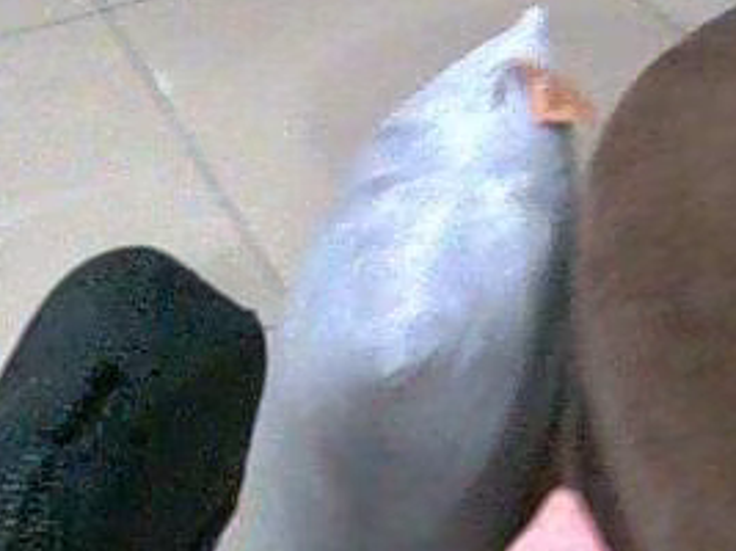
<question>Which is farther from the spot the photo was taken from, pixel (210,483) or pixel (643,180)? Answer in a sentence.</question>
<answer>Of pixel (210,483) and pixel (643,180), the one with the larger depth is pixel (643,180).</answer>
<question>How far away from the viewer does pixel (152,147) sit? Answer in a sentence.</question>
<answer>The depth of pixel (152,147) is 1177 mm.</answer>
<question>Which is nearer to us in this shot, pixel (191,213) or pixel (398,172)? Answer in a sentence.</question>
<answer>Depth-wise, of pixel (191,213) and pixel (398,172), the nearer is pixel (398,172).</answer>
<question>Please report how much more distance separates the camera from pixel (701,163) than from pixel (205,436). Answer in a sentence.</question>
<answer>Pixel (701,163) is farther from the camera than pixel (205,436) by 411 mm.</answer>
